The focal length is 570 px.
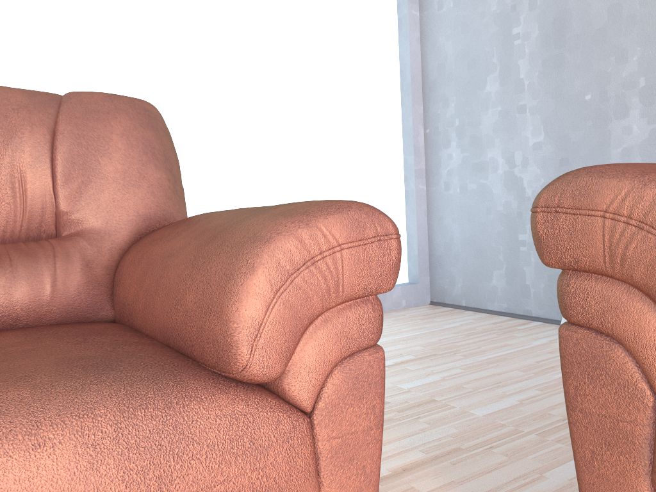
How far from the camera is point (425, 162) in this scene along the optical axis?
3.50 meters

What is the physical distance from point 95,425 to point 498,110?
2822mm

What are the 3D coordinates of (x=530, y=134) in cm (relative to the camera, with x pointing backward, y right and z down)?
(-285, 102, -56)

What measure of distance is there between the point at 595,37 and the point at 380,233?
227 centimetres

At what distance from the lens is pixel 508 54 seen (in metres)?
2.93

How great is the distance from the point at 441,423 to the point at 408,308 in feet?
6.08

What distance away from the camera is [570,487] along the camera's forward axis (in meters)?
1.20

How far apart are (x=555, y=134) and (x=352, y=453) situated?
7.81 feet

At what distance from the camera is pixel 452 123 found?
10.8 ft

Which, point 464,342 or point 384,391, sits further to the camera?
point 464,342

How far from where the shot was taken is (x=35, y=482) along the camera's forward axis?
0.54 m

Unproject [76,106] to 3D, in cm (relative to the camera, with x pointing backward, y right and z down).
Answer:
(-125, -55, -31)

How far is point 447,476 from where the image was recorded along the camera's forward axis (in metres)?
1.28

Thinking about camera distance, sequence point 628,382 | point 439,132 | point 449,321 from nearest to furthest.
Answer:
point 628,382 → point 449,321 → point 439,132

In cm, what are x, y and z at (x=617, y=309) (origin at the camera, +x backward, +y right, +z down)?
(-72, 37, 8)

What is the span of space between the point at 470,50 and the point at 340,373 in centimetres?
279

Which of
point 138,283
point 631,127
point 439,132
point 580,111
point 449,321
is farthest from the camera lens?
point 439,132

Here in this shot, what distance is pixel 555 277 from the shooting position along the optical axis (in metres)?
2.79

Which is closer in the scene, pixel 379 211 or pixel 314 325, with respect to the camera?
pixel 314 325

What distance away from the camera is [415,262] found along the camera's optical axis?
3.51 m

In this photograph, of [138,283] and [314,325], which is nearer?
[314,325]

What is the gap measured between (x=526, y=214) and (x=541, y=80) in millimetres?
664

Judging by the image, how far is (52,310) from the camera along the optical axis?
101 centimetres
